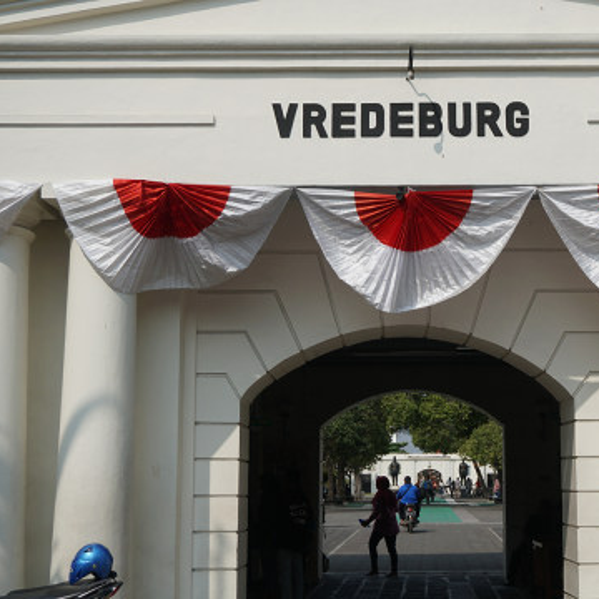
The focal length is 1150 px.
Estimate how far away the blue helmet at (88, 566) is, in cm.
820.3
